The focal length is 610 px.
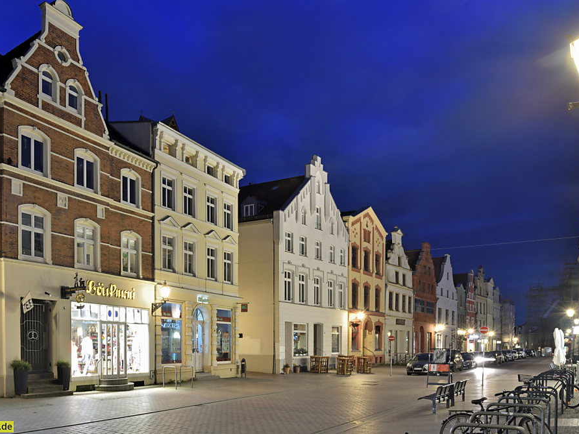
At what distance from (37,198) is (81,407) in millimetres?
7615

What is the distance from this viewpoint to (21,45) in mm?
22525

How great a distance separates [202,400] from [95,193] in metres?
9.29

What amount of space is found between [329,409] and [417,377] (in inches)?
726

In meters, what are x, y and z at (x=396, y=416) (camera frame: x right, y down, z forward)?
(2.96, 5.50, 16.99)

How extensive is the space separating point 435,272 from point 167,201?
51836 millimetres

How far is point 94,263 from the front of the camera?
23743mm

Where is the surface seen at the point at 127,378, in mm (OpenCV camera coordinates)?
(-6513, 6501, 24460)

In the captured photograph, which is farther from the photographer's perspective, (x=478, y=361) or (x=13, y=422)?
(x=478, y=361)

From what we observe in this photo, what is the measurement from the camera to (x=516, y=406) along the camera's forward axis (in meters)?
7.92

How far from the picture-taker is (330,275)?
146 ft

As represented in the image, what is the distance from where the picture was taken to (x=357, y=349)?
4772 cm

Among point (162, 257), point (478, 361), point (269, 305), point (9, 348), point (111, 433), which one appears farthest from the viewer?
point (478, 361)

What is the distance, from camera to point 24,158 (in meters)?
20.8

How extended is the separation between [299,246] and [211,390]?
58.9 ft

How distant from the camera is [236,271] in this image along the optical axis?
1340 inches

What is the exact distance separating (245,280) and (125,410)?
22.2 m

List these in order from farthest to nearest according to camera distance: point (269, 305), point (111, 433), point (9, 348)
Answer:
point (269, 305)
point (9, 348)
point (111, 433)

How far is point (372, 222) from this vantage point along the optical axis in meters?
52.1

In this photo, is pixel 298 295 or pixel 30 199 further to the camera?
pixel 298 295

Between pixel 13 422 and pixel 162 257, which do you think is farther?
pixel 162 257

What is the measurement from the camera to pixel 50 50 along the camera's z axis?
2220 cm

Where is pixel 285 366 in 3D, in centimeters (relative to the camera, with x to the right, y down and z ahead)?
(-22, 901, 3679)
